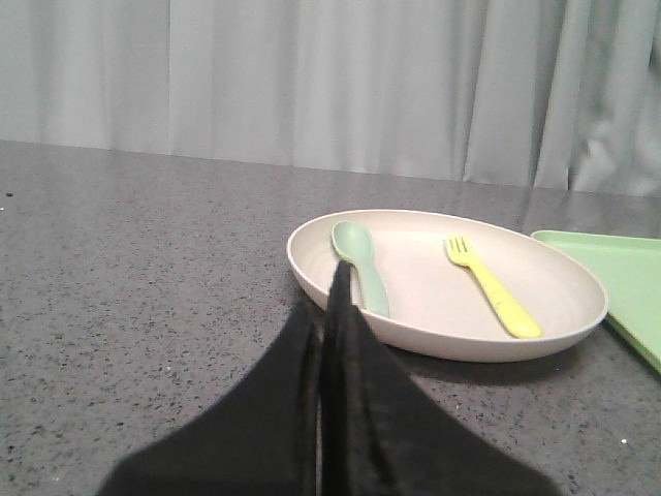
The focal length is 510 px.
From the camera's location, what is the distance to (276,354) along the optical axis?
0.296 feet

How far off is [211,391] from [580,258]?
37.8cm

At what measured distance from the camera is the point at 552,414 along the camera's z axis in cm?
26.3

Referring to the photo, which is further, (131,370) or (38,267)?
(38,267)

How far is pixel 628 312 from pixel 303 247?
250 millimetres

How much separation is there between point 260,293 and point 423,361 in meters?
0.125

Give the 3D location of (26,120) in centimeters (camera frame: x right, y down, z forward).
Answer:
(-43.6, -15.0, 73.0)

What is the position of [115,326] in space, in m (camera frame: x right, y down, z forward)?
(-0.129, 0.060, 0.304)

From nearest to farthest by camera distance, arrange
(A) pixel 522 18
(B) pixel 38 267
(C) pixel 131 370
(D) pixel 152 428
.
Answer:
(D) pixel 152 428
(C) pixel 131 370
(B) pixel 38 267
(A) pixel 522 18

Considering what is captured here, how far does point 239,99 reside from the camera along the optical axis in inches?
28.49

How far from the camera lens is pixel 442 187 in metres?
0.714

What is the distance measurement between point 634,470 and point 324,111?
0.593 metres

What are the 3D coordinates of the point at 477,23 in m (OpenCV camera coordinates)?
(0.201, -0.278, 0.703)

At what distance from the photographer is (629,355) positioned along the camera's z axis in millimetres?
327

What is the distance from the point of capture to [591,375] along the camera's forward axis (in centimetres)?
30.1

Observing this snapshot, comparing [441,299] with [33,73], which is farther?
[33,73]

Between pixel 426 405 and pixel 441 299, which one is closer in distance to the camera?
pixel 426 405

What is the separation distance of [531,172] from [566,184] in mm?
57

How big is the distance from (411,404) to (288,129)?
0.691m

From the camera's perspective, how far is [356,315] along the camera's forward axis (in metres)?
0.109

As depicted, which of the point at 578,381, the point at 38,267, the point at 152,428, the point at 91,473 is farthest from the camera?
the point at 38,267

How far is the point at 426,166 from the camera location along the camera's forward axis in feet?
2.510

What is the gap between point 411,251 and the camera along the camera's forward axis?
1.462 feet
